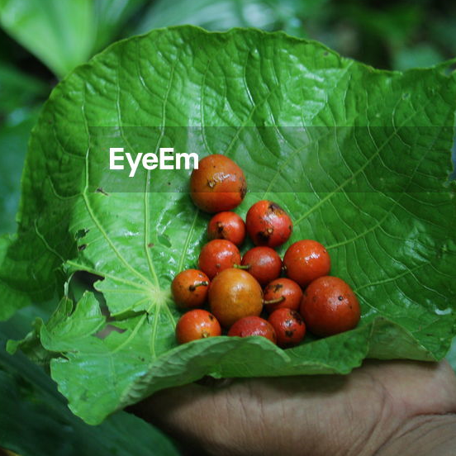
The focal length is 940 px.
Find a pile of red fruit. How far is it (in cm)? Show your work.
Position in the image: (255, 271)
Endpoints: (190, 182), (315, 334)
Size in the image = sqrt((315 - 190)**2 + (334 - 182)**2) = 197 px
True size ~ 7.9 cm
Depth = focal length * true size / size in the image = 940 * 7.9 / 197 = 37.7 cm
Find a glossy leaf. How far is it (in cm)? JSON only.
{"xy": [284, 154], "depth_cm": 39.8}
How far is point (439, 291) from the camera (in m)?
0.37
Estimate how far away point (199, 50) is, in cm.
38.8
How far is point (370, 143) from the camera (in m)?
0.38
